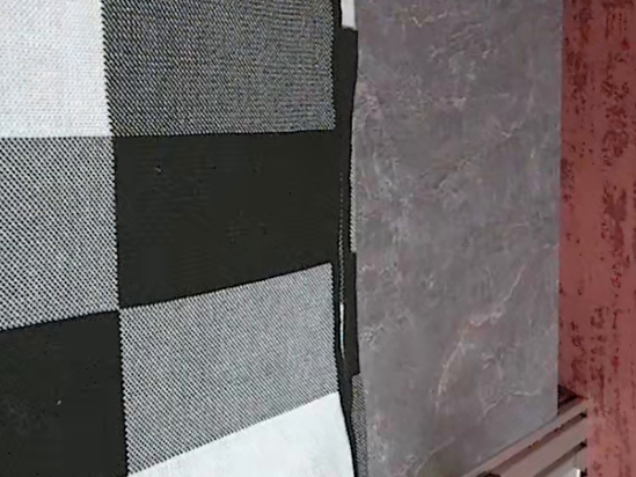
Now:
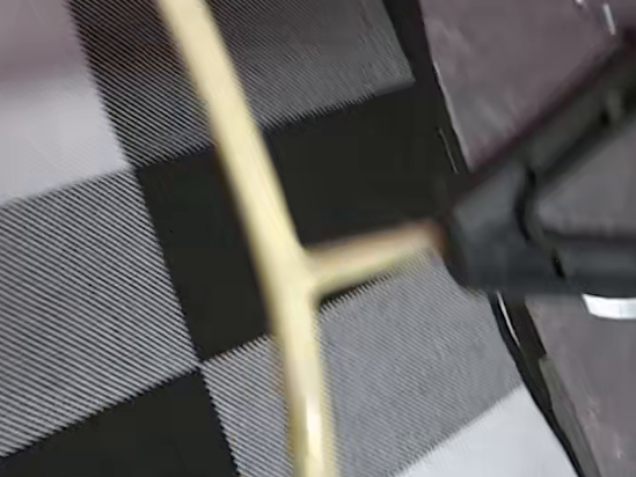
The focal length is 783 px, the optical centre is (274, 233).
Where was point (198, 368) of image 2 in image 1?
[118, 312]
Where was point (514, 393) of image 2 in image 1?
[329, 395]
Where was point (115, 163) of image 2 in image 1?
[100, 128]
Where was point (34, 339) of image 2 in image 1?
[5, 253]
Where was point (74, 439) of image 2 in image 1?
[15, 340]
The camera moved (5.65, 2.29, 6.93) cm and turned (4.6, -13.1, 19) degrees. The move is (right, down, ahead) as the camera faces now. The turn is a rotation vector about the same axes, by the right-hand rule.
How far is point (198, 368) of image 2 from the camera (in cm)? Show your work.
In image 1: (118, 312)
Lens distortion: small, but non-square pixels can throw off triangulation
Depth ≈ 29.0 cm
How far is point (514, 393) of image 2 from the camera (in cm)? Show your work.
In image 1: (329, 395)
Lens distortion: small, but non-square pixels can throw off triangulation
Depth ≈ 37.7 cm
